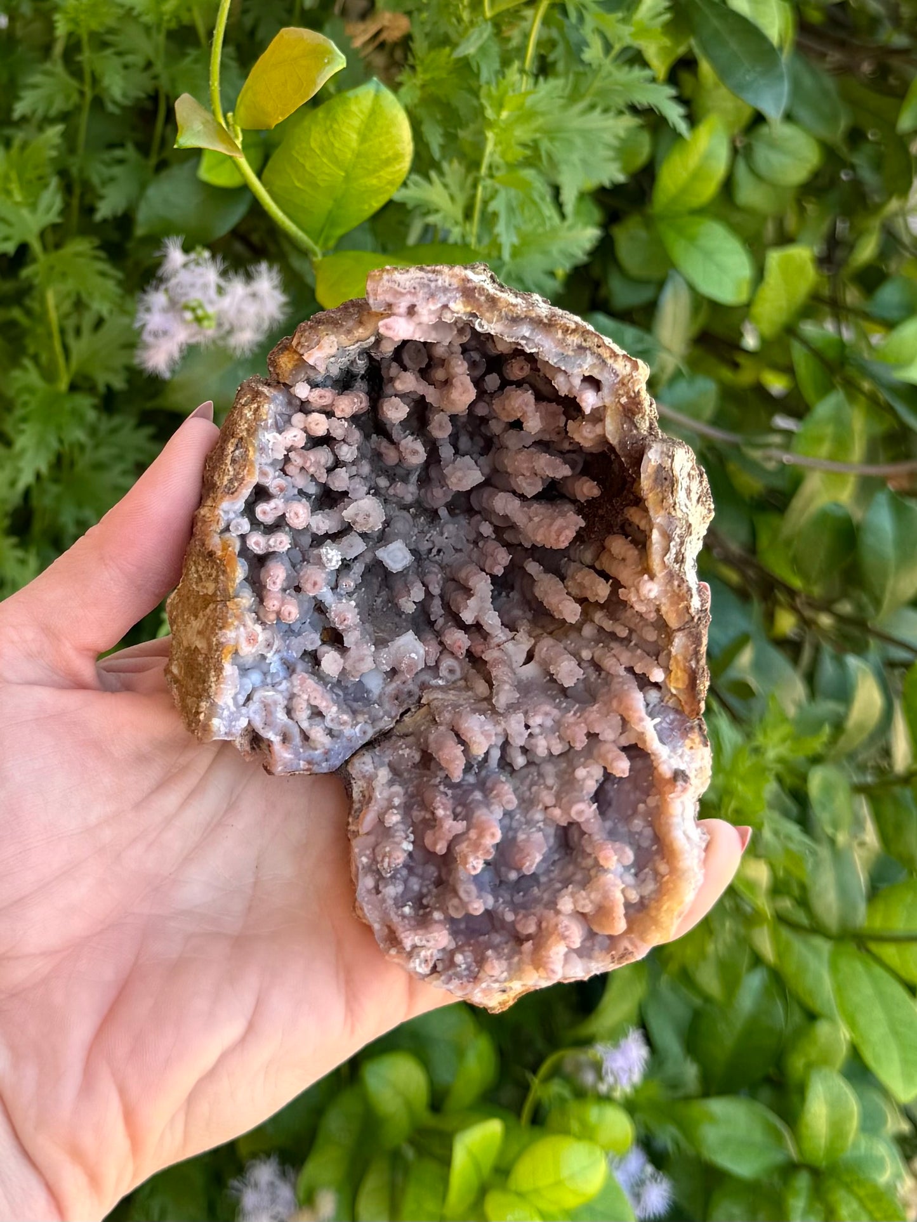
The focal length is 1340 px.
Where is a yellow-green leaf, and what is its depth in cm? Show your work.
Location: (341, 162)
Edge pixels: (294, 219), (395, 98)
Span in pixels = √((395 - 294)² + (219 - 98)²) = 158 px
Real span ≈ 3.7 cm
Depth = focal length × real span / span in pixels = 1340 × 3.7 / 158 = 31.4 cm
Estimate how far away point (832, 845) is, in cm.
38.7
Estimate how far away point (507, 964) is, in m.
0.28
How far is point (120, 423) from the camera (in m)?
0.40
